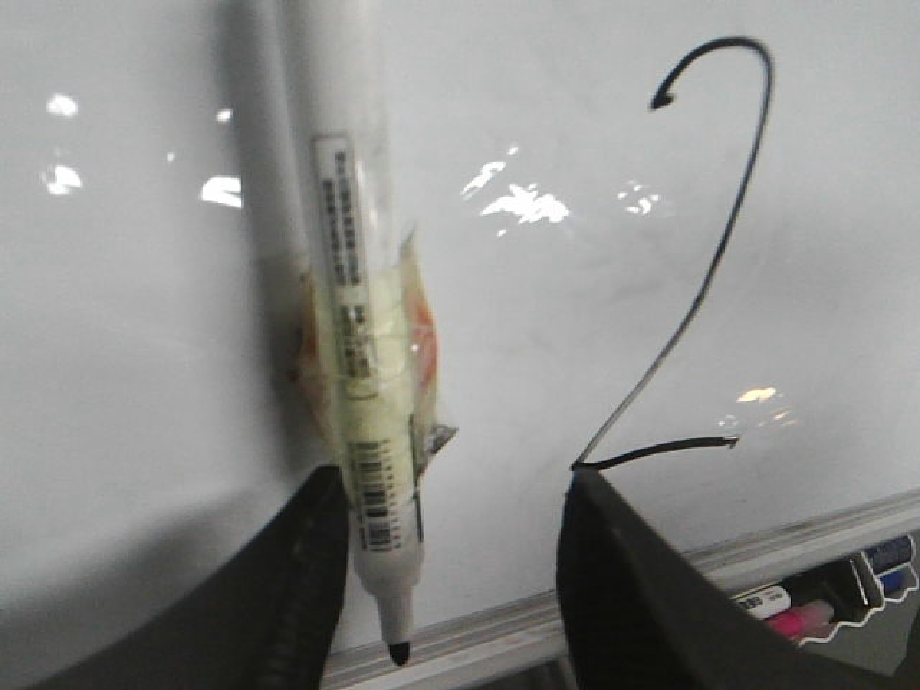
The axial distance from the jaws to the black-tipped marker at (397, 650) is 3.0 centimeters.
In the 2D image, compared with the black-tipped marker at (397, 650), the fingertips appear higher.
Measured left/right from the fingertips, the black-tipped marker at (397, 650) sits 1.4 centimeters left.
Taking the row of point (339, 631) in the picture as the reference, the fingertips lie above it.
